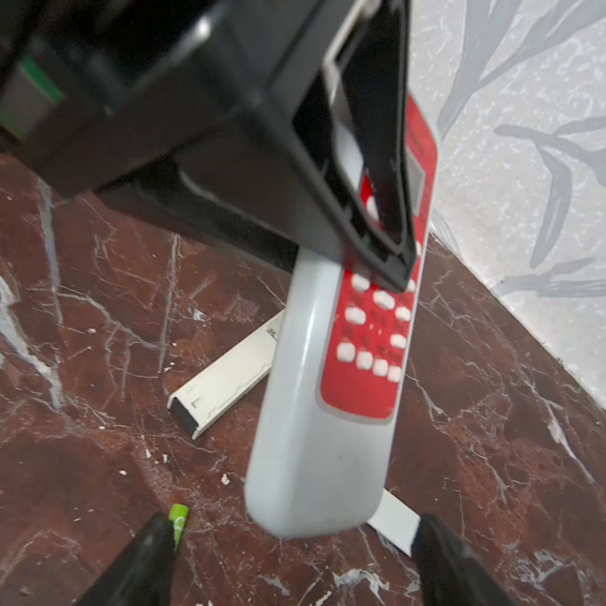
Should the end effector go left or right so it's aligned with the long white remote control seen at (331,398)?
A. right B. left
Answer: A
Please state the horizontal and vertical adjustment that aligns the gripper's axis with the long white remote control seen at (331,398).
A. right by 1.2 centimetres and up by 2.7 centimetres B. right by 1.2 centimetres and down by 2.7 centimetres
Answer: A
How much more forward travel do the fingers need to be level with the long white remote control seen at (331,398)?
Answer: 1.5 centimetres.
